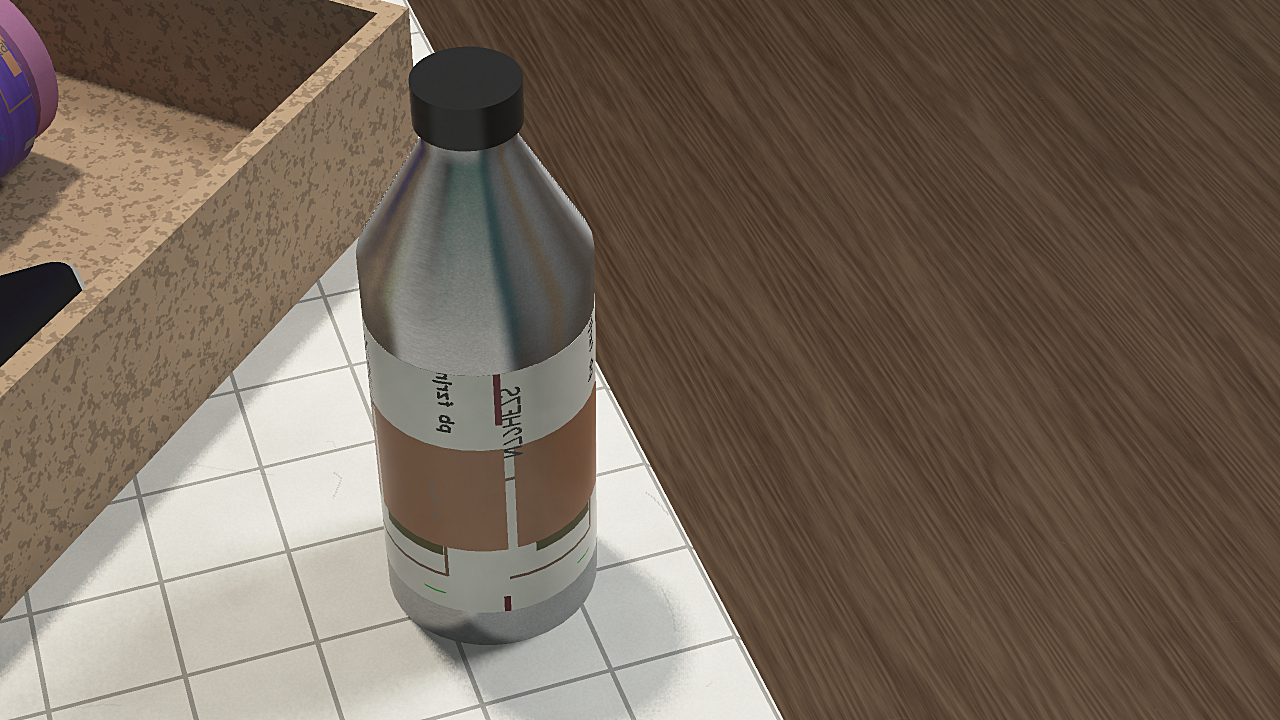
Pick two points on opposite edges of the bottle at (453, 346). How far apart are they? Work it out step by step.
Physical span ≈ 6.5 cm
Edge pixels: (365, 349), (594, 342)
Apparent span = sqrt((594 - 365)^2 + (349 - 342)^2) = 229 px
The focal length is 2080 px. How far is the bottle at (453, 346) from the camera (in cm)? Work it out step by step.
Distance from the camera = focal length * physical span / apparent span = 2080 * 6.5 / 229 = 59.0 cm
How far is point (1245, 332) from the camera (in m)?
2.10
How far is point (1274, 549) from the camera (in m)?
1.87
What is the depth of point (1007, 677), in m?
1.76
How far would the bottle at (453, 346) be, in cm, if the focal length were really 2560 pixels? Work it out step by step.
Distance from the camera = focal length * physical span / apparent span = 2560 * 6.5 / 229 = 72.7 cm
